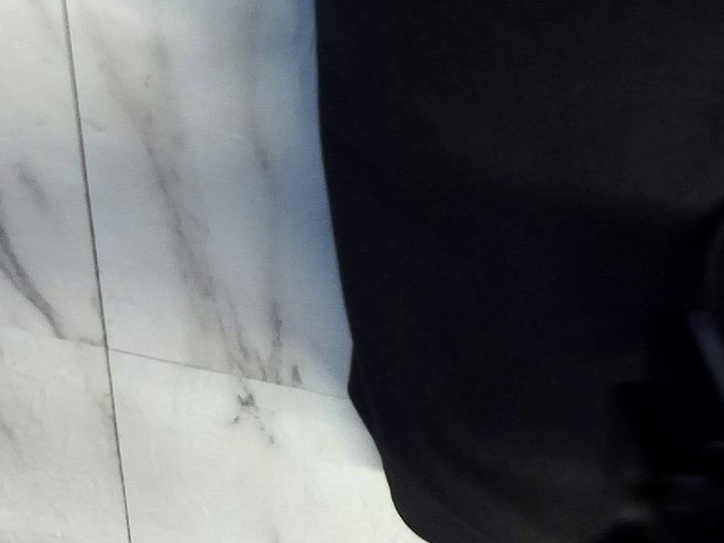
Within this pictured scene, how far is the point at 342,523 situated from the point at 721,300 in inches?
8.12

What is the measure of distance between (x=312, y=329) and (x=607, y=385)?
0.11 m

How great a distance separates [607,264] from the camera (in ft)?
0.49

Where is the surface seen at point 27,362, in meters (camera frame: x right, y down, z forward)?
(-0.098, 0.028, 0.298)

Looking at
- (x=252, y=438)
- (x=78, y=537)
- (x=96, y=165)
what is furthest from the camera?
(x=78, y=537)

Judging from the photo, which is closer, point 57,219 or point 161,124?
point 161,124

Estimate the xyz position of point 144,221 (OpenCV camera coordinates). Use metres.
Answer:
(-0.053, -0.012, 0.250)

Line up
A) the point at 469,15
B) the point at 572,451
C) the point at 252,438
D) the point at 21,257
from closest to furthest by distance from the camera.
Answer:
1. the point at 469,15
2. the point at 572,451
3. the point at 21,257
4. the point at 252,438

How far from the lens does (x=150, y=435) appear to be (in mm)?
312

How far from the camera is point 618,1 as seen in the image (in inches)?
4.93

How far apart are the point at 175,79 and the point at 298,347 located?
0.275ft

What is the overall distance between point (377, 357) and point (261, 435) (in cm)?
12.8

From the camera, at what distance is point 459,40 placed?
0.443 ft

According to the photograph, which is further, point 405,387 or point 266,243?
point 266,243

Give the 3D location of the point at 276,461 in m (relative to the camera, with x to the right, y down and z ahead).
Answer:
(-0.027, 0.061, 0.310)

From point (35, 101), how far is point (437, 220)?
117 mm

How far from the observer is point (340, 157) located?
16.0 centimetres

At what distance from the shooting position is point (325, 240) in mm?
242

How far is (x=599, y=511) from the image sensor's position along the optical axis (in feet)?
0.61

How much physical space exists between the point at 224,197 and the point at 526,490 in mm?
102

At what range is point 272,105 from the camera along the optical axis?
219mm

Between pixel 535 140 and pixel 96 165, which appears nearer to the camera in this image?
pixel 535 140

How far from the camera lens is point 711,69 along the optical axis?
0.13m
